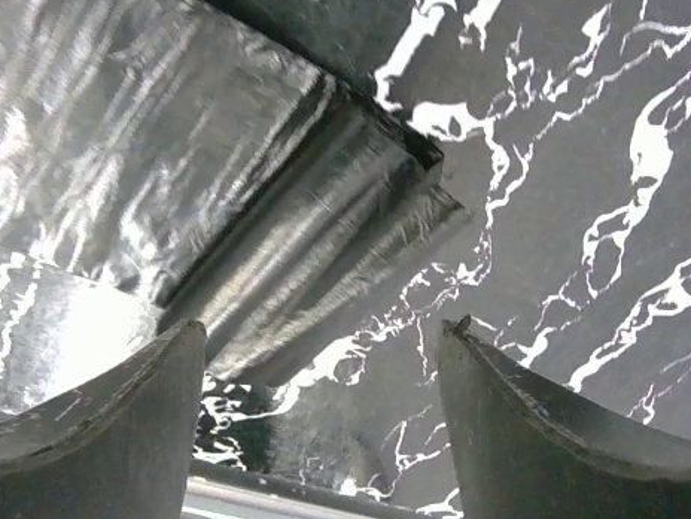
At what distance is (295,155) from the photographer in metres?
0.204

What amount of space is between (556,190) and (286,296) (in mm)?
113

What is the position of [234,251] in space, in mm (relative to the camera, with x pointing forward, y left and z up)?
(225, 43, 3)

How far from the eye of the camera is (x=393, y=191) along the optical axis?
0.216 m

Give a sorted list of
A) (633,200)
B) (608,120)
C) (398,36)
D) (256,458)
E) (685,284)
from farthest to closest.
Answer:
(256,458)
(685,284)
(633,200)
(608,120)
(398,36)

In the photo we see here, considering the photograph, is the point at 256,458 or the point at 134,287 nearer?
the point at 134,287

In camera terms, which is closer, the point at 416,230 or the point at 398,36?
the point at 398,36

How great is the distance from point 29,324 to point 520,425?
0.217 meters

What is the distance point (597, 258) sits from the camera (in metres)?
0.245

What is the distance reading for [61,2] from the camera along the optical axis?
16.8 centimetres

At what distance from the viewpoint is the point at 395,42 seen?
185 millimetres

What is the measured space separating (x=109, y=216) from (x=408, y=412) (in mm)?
169

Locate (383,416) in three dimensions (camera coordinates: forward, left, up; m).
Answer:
(0.291, -0.019, -0.078)

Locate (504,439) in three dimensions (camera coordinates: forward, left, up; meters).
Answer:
(0.093, -0.025, -0.029)

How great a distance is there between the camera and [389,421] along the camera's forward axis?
11.55 inches

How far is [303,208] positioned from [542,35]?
0.326ft

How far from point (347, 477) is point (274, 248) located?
0.157 m

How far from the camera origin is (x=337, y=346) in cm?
26.0

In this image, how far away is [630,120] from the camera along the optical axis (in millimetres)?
209

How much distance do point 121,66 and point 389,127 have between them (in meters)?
0.089

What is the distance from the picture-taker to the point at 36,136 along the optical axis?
0.190 metres

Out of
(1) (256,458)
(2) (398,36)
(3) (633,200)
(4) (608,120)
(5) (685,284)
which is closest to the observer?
(2) (398,36)

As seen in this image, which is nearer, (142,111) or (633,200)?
(142,111)
